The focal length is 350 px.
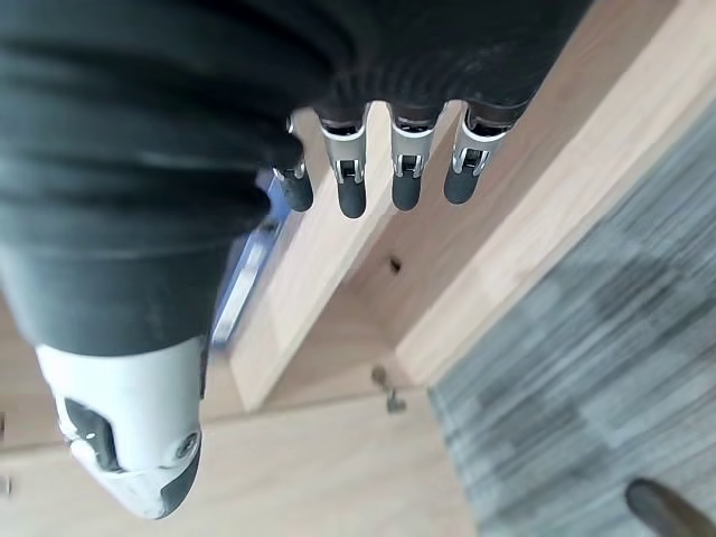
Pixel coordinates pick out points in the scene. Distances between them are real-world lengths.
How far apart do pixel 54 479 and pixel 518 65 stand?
19.22 inches

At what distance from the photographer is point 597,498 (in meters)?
0.561

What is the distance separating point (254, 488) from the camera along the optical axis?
0.461 metres

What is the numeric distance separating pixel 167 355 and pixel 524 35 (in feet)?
0.251

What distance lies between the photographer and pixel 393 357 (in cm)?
77.8

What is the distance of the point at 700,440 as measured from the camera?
18.85 inches

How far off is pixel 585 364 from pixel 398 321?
35.3 centimetres

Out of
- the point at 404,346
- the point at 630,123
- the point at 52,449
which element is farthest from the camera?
the point at 404,346

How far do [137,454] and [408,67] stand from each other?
8.2cm

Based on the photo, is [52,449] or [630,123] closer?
[52,449]

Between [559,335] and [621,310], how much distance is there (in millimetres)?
98

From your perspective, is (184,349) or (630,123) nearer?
(184,349)

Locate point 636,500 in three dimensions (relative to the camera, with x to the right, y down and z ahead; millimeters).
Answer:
(439, 321, 516)

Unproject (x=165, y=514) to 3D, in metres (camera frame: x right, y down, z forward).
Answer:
(-0.037, 0.049, 0.075)

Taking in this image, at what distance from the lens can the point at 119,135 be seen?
0.040 meters

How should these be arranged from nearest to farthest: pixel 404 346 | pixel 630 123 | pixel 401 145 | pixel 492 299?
pixel 401 145 → pixel 630 123 → pixel 492 299 → pixel 404 346

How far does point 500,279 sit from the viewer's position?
64.5 cm

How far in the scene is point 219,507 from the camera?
1.398 feet

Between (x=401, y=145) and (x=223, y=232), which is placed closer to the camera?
(x=223, y=232)

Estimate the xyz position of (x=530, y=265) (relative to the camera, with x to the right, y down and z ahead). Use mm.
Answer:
(329, -33, 610)

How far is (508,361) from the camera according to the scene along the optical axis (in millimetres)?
682

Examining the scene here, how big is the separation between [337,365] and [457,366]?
27.6 centimetres

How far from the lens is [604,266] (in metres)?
0.583
